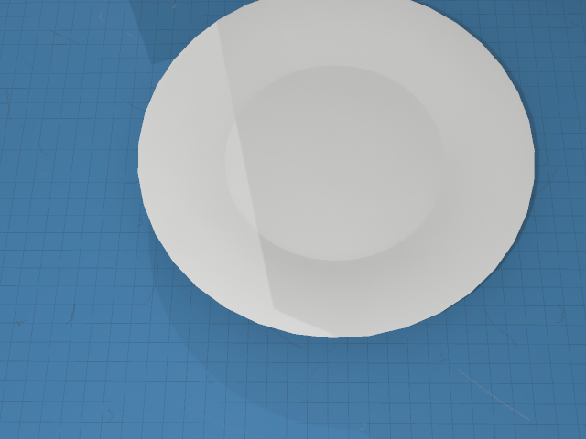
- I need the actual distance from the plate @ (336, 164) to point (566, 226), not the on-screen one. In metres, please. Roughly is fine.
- Approximately 0.12 m
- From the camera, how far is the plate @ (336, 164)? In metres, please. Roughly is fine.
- Approximately 0.48 m
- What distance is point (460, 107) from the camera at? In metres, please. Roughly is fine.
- Approximately 0.48 m
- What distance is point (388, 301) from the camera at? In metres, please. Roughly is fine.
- Approximately 0.43 m
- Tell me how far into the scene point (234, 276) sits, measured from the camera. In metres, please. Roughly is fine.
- Approximately 0.44 m
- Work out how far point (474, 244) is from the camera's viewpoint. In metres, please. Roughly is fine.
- Approximately 0.44 m
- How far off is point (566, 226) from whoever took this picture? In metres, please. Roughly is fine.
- Approximately 0.46 m
